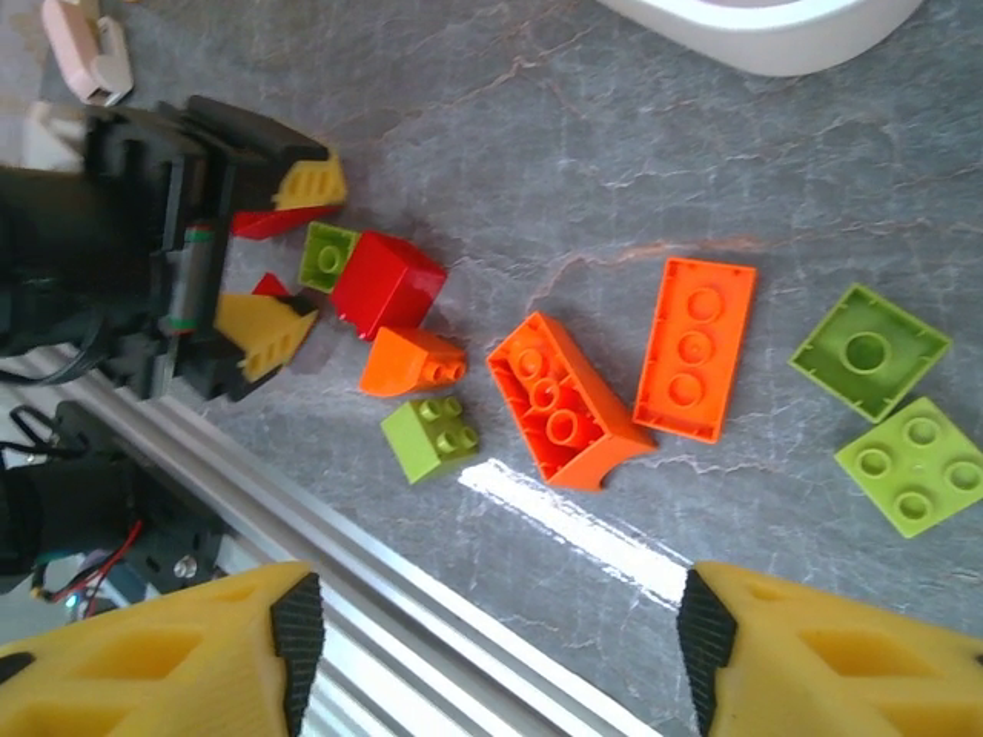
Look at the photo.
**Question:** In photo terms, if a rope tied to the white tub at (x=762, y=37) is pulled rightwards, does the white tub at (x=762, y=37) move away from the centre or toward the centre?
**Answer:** Away from the centre

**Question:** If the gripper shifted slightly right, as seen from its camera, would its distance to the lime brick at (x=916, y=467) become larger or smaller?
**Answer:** Smaller

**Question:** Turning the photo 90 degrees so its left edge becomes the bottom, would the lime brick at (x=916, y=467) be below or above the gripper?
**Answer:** Above

